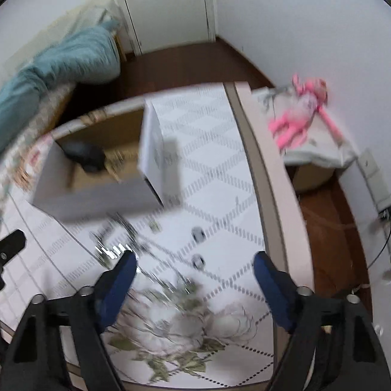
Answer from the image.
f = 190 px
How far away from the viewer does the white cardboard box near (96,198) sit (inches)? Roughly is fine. I'd estimate 7 in.
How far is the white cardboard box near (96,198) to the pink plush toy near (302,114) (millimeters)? Around 688 mm.
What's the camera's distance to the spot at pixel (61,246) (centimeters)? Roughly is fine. Approximately 22 cm.
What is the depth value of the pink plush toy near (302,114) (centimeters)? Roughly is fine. It's 55 cm away.
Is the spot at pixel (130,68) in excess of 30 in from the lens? Yes.
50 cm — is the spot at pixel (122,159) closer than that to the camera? Yes.
